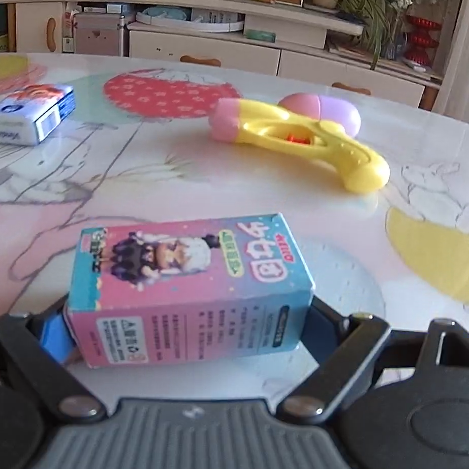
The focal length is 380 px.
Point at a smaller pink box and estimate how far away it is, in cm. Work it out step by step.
Pixel: (201, 289)
Edges: (68, 300), (313, 282)
Size in pixels = √((313 − 68)² + (300 − 282)²) = 246 px
True size ≈ 7.0 cm
Depth = focal length × true size ÷ size in pixels = 380 × 7.0 ÷ 246 = 10.8 cm
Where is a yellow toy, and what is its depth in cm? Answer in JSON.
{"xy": [238, 121], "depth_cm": 24.9}
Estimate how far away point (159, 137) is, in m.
0.271
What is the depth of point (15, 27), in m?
1.310
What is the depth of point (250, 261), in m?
0.110
